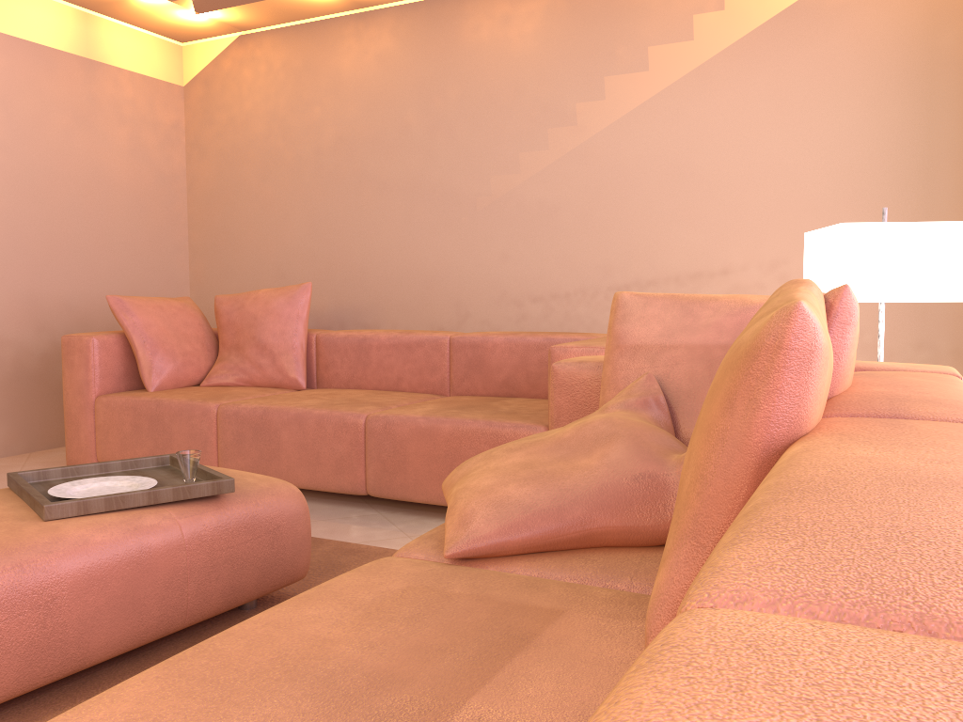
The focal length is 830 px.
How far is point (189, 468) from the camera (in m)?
2.021
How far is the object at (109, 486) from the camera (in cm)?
200.2
